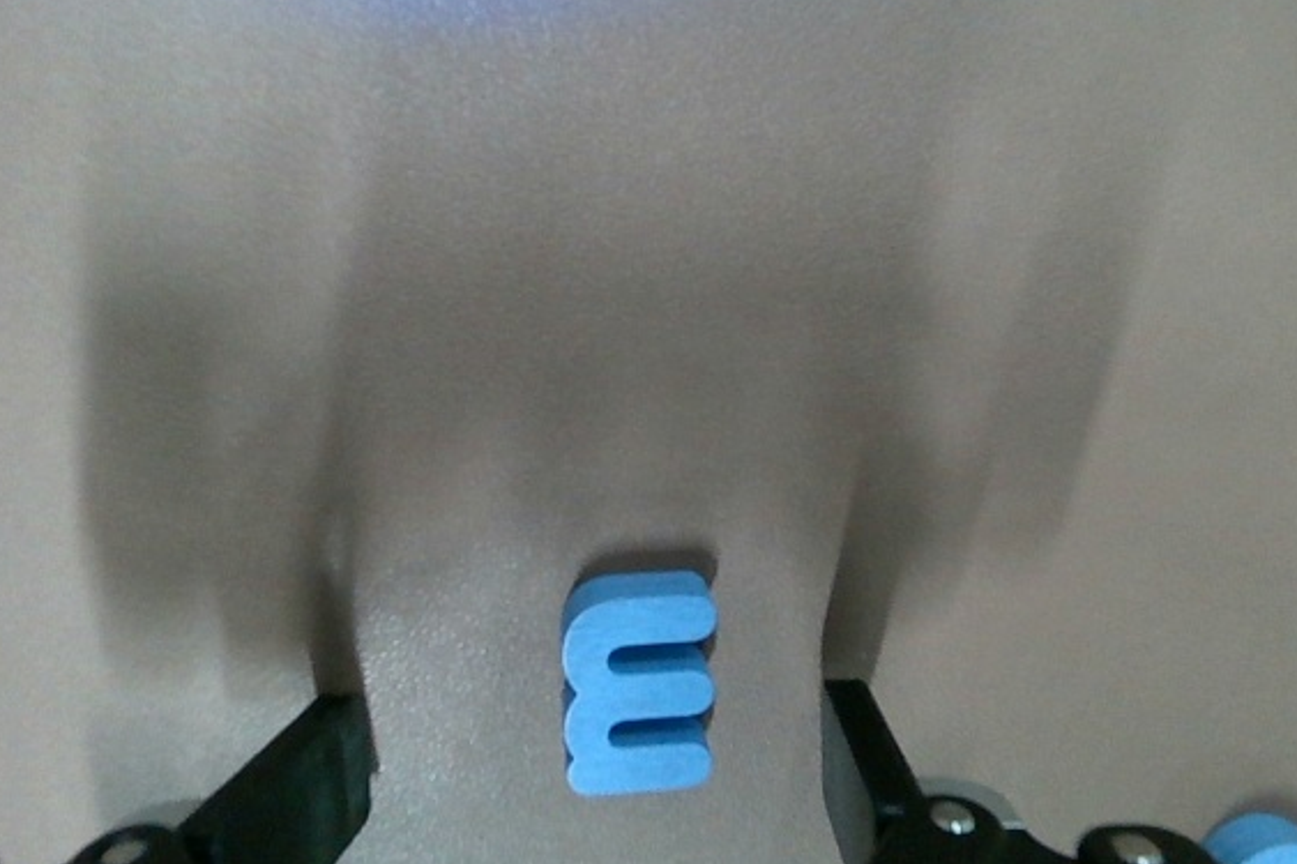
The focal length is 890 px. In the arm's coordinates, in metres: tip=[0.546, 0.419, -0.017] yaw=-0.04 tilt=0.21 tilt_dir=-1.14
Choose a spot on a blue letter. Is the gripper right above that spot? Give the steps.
Blue letter: pixel (641, 678)
Going straight down, the gripper lands at: (593, 703)
Error right in the image: about 0.006 m
Error up in the image: about 0.020 m
Image right, in the arm's axes = (cos(yaw), sin(yaw)) = (cos(-0.04), sin(-0.04)) = (0.999, -0.040)
Image up, in the arm's axes = (-sin(yaw), cos(yaw)) = (0.040, 0.999)
Move = error right * image right + error up * image up = 0.006 * (0.999, -0.040) + 0.020 * (0.040, 0.999) = (0.007, 0.020) m
Target = tip + move = (0.546, 0.419) + (0.007, 0.020) = (0.553, 0.439) m
Length of the move = sqrt(0.007^2 + 0.020^2) = 0.021 m
Lined up (within 0.02 m)? 0.021 >= 0.02, so no
